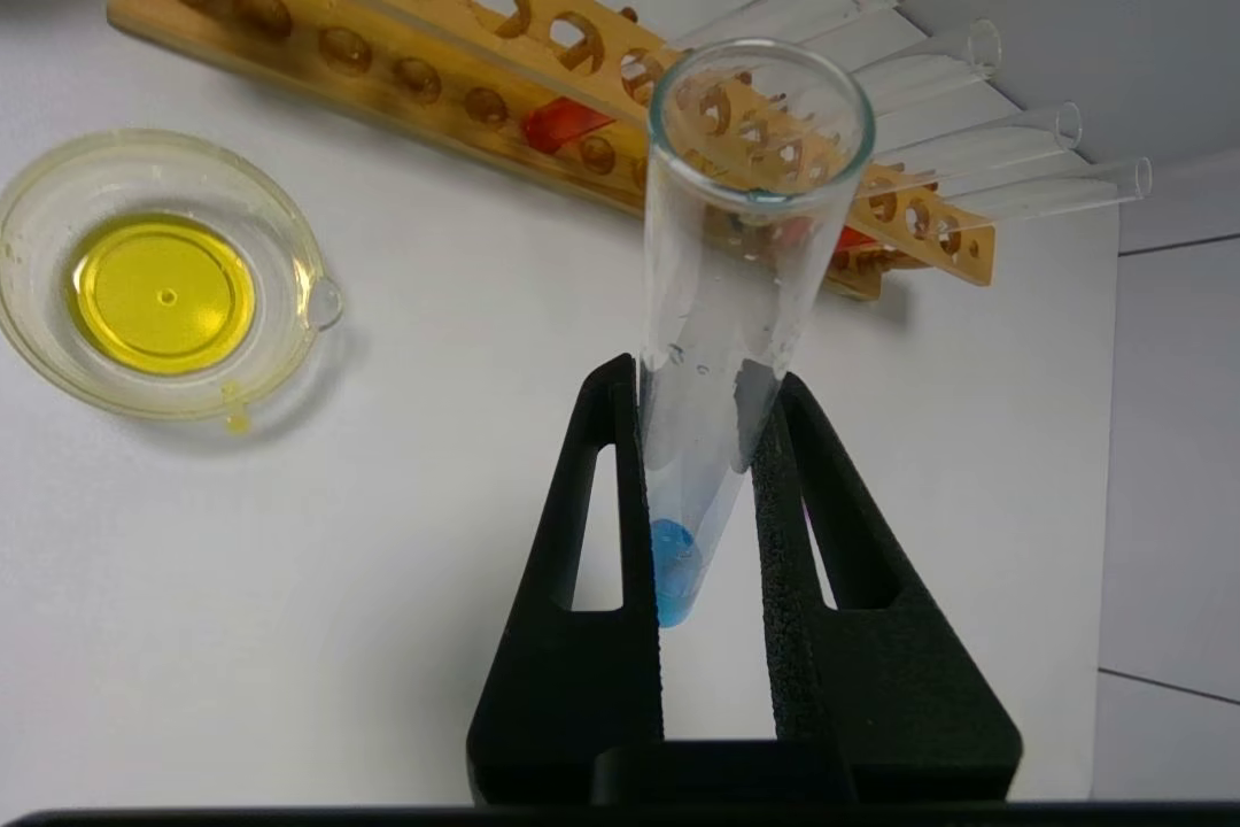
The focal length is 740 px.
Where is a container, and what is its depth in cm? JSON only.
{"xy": [9, 309], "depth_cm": 23.5}
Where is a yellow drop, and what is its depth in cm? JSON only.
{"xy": [237, 422], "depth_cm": 27.5}
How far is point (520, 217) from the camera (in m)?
0.34
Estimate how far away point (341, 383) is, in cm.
29.7
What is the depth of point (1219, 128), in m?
0.62
